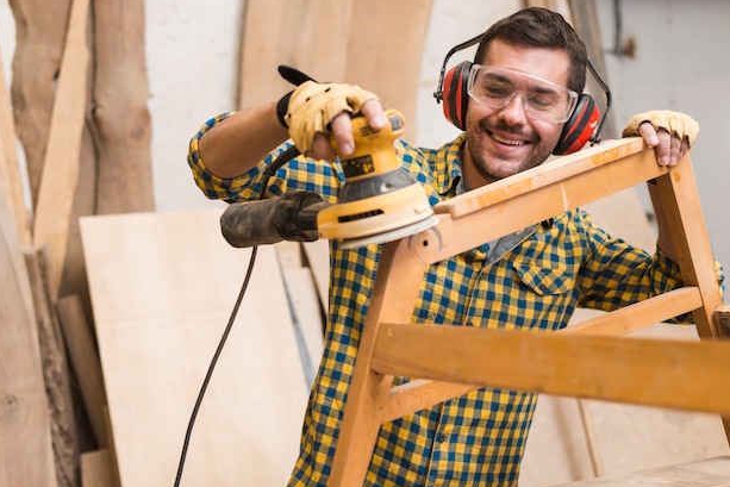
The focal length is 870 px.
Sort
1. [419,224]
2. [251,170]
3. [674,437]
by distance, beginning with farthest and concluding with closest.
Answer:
[674,437] > [251,170] > [419,224]

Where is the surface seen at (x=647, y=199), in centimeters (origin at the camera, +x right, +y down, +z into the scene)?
(123, -19, 380)

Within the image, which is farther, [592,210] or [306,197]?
[592,210]

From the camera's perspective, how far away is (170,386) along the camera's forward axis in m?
2.82

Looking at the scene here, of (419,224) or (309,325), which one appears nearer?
(419,224)

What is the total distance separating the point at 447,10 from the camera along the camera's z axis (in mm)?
3619

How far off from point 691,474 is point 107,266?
1.97 meters

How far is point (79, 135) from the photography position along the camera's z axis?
298 centimetres

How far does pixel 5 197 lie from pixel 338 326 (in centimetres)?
148

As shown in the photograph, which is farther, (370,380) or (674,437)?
(674,437)

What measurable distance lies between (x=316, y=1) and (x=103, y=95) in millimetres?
884

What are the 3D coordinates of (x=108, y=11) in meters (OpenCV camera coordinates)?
(-0.89, -0.80, 3.03)

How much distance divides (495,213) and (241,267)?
1785 mm

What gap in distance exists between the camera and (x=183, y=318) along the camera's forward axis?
2916 millimetres

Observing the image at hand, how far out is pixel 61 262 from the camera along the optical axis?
3.01 m

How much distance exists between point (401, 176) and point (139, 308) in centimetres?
187

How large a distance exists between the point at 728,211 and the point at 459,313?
7.69 ft

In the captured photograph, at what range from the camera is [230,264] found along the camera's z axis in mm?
3033

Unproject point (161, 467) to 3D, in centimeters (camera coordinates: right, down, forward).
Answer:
(-63, 69, 270)

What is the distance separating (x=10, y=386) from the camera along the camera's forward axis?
2.66m

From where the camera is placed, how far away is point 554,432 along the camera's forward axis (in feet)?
10.7

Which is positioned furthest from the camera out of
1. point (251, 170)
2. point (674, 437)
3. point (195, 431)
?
point (674, 437)

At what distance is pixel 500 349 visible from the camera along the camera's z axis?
1.03 m
